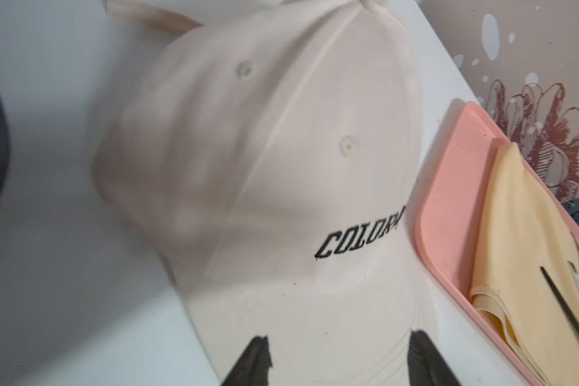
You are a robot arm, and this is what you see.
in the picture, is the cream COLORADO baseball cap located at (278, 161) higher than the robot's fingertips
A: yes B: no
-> A: yes
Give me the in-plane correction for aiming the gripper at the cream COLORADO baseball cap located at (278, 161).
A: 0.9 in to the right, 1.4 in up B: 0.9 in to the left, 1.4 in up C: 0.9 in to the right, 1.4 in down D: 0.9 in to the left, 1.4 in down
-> B: 0.9 in to the left, 1.4 in up
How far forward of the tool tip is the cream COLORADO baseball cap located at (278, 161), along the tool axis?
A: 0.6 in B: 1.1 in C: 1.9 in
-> C: 1.9 in
